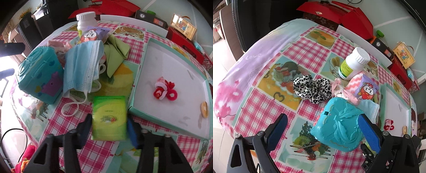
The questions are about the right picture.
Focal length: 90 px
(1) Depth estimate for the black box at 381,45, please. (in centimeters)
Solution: 39.1 centimeters
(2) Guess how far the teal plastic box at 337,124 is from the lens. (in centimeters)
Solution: 11.9 centimeters
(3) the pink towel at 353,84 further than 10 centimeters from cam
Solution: Yes
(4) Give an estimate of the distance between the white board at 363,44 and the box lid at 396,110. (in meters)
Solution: 0.387 meters
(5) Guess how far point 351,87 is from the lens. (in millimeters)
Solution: 224 millimeters
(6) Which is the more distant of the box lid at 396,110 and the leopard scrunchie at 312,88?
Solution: The box lid
